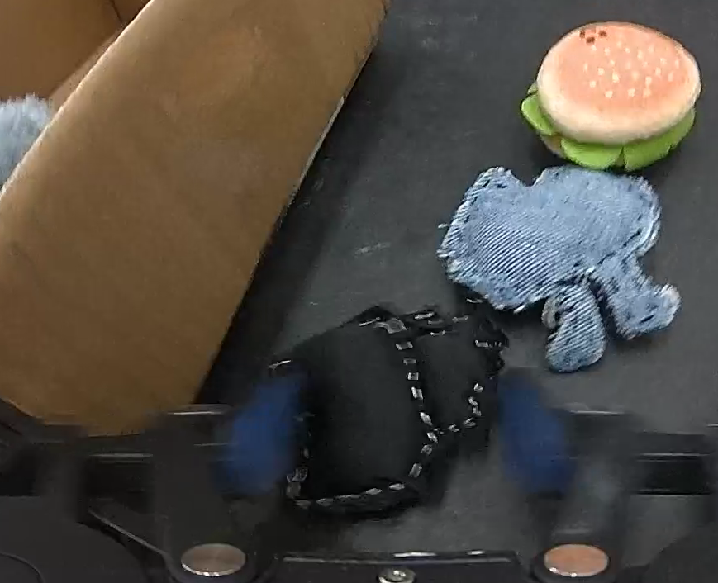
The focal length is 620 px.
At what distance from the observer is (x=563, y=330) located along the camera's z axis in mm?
155

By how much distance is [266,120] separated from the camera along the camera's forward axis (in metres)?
0.161

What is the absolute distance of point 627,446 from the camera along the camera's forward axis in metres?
0.083

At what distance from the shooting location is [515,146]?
20.0cm

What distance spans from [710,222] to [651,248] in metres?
0.023

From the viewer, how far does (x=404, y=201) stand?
199mm

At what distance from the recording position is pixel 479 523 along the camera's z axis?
0.474 feet

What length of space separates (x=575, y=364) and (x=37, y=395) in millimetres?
130

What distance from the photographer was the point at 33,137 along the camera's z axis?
152 millimetres

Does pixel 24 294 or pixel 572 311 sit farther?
pixel 572 311

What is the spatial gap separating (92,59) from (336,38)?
151mm

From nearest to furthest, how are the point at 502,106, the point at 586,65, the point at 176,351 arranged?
the point at 176,351
the point at 586,65
the point at 502,106

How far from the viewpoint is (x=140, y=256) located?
5.15 inches

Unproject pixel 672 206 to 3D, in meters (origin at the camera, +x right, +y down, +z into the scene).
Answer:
(0.099, -0.026, 0.176)

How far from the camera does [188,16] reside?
12.6cm

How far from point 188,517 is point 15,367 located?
0.197ft

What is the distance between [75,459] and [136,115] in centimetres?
7.3

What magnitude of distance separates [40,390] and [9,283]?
0.024 metres

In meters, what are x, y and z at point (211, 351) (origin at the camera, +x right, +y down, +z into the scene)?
(-0.040, 0.016, 0.162)

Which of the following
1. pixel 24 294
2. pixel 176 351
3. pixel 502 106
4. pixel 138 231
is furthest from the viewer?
pixel 502 106

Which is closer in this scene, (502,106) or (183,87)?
(183,87)

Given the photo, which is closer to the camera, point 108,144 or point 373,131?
point 108,144

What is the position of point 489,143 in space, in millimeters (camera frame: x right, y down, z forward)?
(45, -51, 204)
